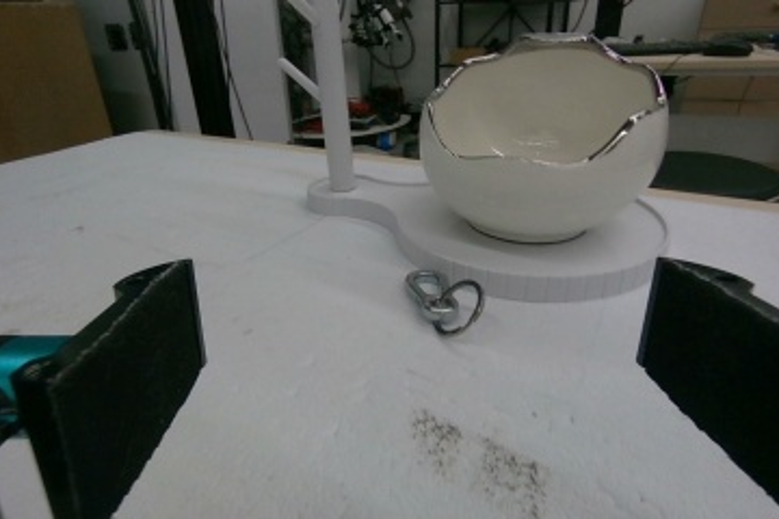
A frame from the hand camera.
width (the bowl): 12cm
the bowl camera distance: 31cm
